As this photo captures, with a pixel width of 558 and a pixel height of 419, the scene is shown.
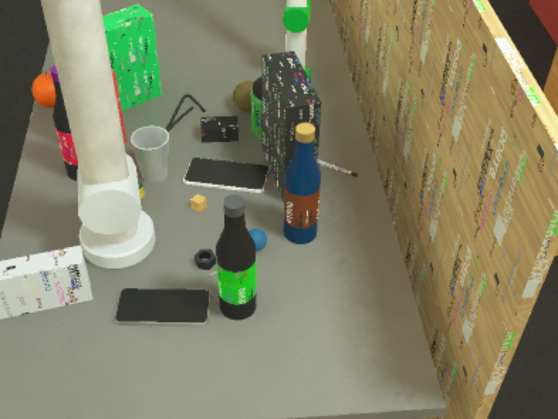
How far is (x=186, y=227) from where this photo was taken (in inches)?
51.73

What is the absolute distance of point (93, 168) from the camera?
1.117m

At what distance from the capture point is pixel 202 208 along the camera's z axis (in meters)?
1.344

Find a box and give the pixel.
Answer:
[219, 129]

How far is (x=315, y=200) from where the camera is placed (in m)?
1.230

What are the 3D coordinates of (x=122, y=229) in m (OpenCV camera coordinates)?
(-0.256, 0.033, 1.191)

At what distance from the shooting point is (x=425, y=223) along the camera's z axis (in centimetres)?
127.8

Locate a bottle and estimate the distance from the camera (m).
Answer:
[301,189], 1.199 m

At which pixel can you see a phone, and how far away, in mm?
[162,307], 1170 mm

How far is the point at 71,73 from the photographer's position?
100.1cm

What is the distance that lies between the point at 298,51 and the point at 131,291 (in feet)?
2.184

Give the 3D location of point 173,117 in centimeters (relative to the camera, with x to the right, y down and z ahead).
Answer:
(-22.3, -19.4, 154.5)

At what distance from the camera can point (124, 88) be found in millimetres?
1537

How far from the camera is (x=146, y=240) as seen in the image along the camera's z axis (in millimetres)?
1243

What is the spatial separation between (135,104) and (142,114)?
0.036 meters
